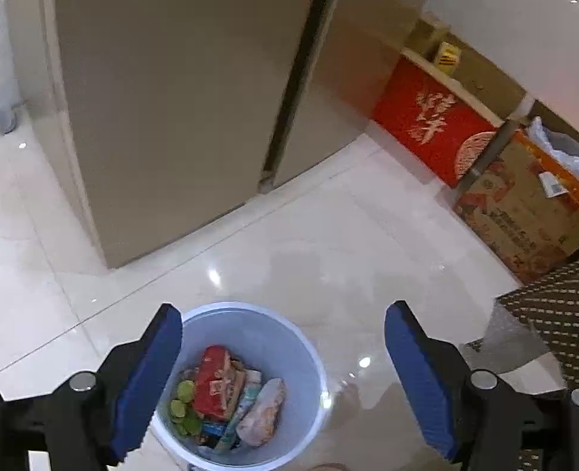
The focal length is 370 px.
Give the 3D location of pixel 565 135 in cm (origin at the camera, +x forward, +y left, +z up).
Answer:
(82.8, -81.4, 28.1)

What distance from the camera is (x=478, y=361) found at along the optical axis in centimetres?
56.7

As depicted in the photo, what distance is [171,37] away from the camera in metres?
0.40

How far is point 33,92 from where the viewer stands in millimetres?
571

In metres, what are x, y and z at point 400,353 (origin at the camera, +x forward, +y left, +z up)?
(0.100, -0.032, -0.034)

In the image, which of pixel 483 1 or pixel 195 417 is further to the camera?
pixel 483 1

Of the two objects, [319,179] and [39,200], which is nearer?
[39,200]

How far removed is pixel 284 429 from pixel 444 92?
102.8 cm

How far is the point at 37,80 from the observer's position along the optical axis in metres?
0.48

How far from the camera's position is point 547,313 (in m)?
0.32

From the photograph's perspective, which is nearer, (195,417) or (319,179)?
(195,417)

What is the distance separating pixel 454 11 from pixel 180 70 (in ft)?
3.57

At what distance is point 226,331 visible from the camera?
565 millimetres

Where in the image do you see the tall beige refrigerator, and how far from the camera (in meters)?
(185, 25), 0.402 meters

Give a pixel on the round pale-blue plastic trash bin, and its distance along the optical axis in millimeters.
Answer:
(242, 389), 588 millimeters

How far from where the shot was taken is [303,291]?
0.83 meters

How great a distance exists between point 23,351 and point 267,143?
689mm

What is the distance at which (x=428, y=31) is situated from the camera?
97.5cm

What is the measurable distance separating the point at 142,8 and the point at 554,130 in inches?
42.75
